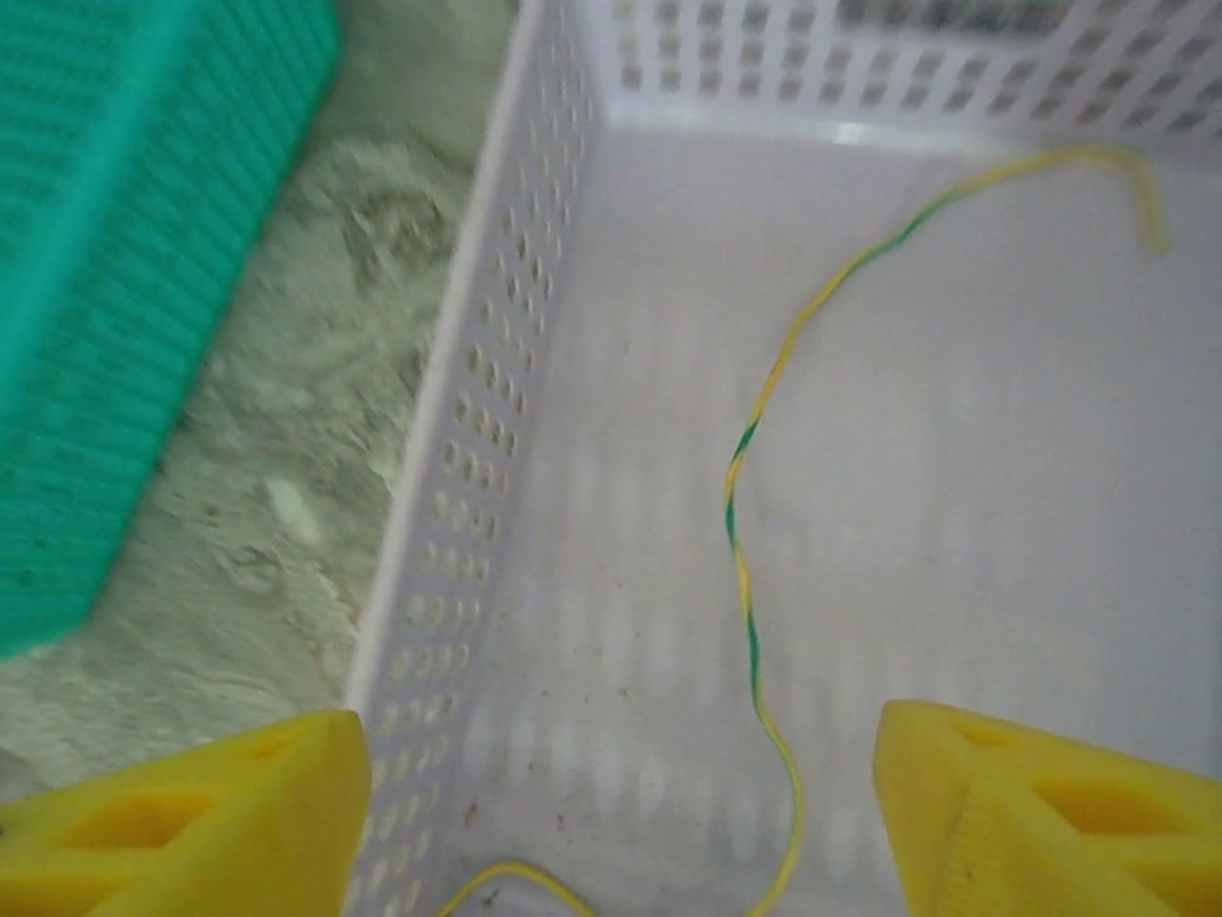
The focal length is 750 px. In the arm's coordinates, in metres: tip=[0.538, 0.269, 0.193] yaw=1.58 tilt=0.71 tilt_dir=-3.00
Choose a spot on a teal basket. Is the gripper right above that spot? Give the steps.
Teal basket: pixel (155, 115)
Spot straight below the gripper: (678, 690)
Error right in the image ~ -0.139 m
Error up in the image ~ 0.164 m
Image right, in the arm's axes = (cos(yaw), sin(yaw)) = (cos(1.58), sin(1.58)) = (-0.009, 1.000)
Image up, in the arm's axes = (-sin(yaw), cos(yaw)) = (-1.000, -0.009)
Move = error right * image right + error up * image up = -0.139 * (-0.009, 1.000) + 0.164 * (-1.000, -0.009) = (-0.163, -0.140) m
Goal = tip + move = (0.538, 0.269) + (-0.163, -0.140) = (0.375, 0.129) m
Distance to move = sqrt((-0.163)**2 + (-0.140)**2) = 0.215 m
Lined up (within 0.02 m)? 0.215 >= 0.02, so no
